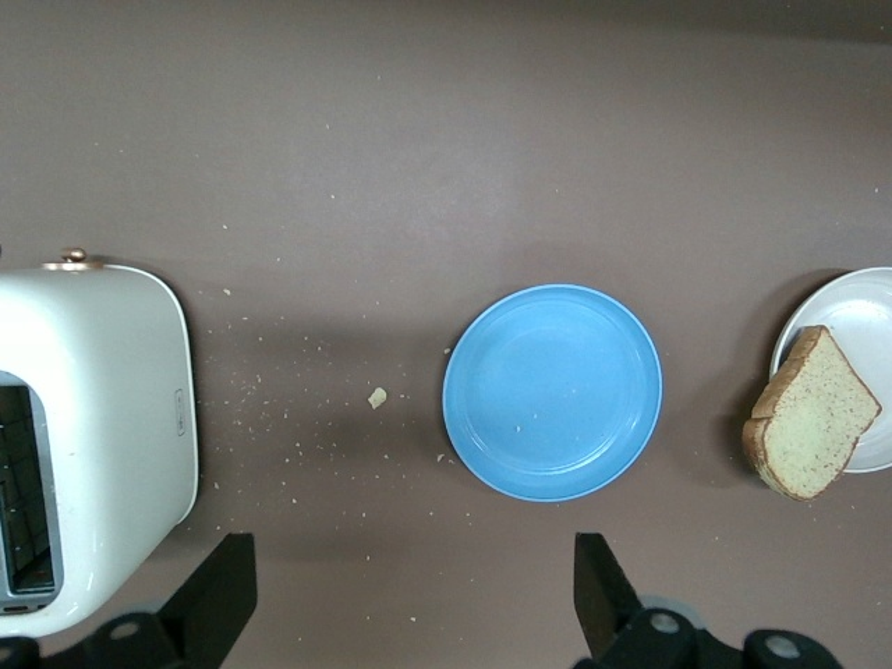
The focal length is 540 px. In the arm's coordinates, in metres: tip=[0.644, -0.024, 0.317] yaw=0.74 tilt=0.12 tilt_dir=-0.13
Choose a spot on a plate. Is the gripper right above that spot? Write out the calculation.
Plate: pixel (552, 386)
Going straight down, the gripper lands at: (409, 345)
Gap right in the image ≈ 0.127 m
Gap up in the image ≈ -0.042 m
Image right, in the arm's axes = (cos(yaw), sin(yaw)) = (cos(0.74), sin(0.74)) = (0.738, 0.674)
Image up, in the arm's axes = (-sin(yaw), cos(yaw)) = (-0.674, 0.738)
Move = gap right × image right + gap up × image up = 0.127 × (0.738, 0.674) + (-0.042) × (-0.674, 0.738) = (0.122, 0.055) m
Target = tip + move = (0.644, -0.024) + (0.122, 0.055) = (0.766, 0.031) m
Length of the move = √(0.122² + 0.055²) = 0.134 m
Lined up (within 0.02 m)? 0.134 ≥ 0.02, so no
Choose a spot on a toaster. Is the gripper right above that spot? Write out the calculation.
Toaster: pixel (98, 397)
Going straight down, the gripper lands at: (409, 345)
Gap right in the image ≈ -0.187 m
Gap up in the image ≈ 0.004 m
Image right, in the arm's axes = (cos(yaw), sin(yaw)) = (cos(0.74), sin(0.74)) = (0.738, 0.674)
Image up, in the arm's axes = (-sin(yaw), cos(yaw)) = (-0.674, 0.738)
Move = gap right × image right + gap up × image up = -0.187 × (0.738, 0.674) + 0.004 × (-0.674, 0.738) = (-0.141, -0.123) m
Target = tip + move = (0.644, -0.024) + (-0.141, -0.123) = (0.503, -0.147) m
Length of the move = √((-0.141)² + (-0.123)²) = 0.187 m
Lined up (within 0.02 m)? 0.187 ≥ 0.02, so no
